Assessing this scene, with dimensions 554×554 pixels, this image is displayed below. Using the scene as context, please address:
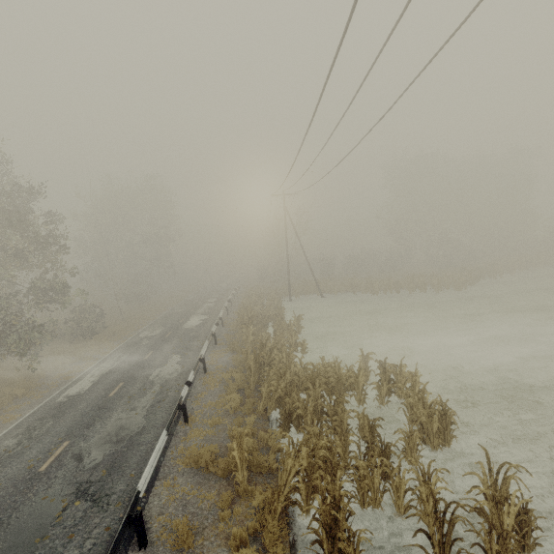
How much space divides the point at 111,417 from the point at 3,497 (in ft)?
13.6

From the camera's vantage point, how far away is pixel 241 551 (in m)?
6.11

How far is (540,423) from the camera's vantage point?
33.9ft

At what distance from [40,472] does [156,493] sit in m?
4.27

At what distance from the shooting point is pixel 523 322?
20158 mm

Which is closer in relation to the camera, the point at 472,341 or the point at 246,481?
the point at 246,481

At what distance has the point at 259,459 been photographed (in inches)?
344

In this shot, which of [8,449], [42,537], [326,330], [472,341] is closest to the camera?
[42,537]

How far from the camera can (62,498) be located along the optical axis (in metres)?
8.20

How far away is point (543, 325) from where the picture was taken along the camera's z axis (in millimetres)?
19186

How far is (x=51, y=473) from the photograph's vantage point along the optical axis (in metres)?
9.28

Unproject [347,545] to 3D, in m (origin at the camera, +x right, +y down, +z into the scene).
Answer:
(1.37, 5.25, 5.93)

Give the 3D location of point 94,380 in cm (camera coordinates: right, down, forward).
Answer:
(-1029, 585, 1692)

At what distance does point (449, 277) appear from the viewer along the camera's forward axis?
1235 inches

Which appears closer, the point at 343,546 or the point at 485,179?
the point at 343,546

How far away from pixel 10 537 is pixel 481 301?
30.8 meters

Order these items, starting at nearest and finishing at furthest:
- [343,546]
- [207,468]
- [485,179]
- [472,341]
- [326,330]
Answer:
[343,546]
[207,468]
[472,341]
[326,330]
[485,179]

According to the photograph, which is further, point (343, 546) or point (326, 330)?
point (326, 330)

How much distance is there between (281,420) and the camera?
11.6 m

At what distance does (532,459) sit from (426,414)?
3080 millimetres
